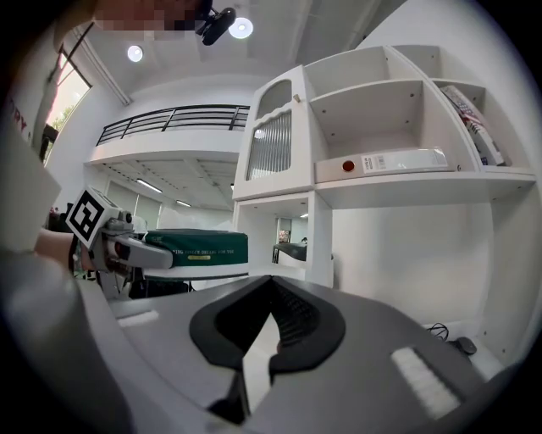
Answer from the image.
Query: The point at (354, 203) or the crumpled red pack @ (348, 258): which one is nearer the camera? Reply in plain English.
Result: This image doesn't seem to have a crumpled red pack in it.
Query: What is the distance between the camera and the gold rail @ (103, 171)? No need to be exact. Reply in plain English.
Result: This image doesn't seem to have a gold rail in it.
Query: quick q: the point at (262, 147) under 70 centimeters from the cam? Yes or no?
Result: Yes
